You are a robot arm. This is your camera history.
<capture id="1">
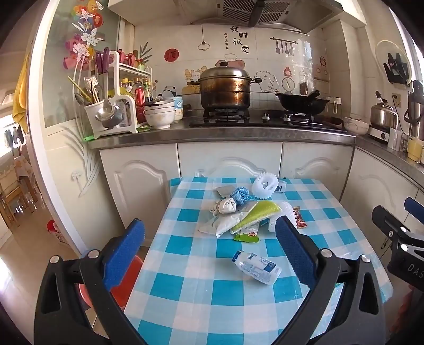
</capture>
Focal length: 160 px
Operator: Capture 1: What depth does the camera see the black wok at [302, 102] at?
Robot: ~64.4 centimetres
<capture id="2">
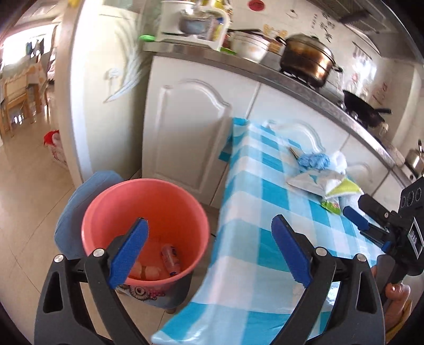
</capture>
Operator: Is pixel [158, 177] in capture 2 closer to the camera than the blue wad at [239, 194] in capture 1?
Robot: no
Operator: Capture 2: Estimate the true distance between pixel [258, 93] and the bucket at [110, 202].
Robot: ~52.4 centimetres
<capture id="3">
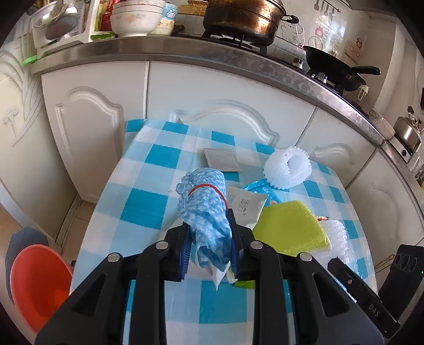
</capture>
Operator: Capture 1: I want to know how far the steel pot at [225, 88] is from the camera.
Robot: ~65.2 centimetres
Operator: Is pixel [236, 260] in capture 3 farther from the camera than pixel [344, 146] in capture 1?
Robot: no
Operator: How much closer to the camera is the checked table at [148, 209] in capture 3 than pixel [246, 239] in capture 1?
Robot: 14.2 centimetres
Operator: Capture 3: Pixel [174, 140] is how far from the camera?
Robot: ~32.5 centimetres
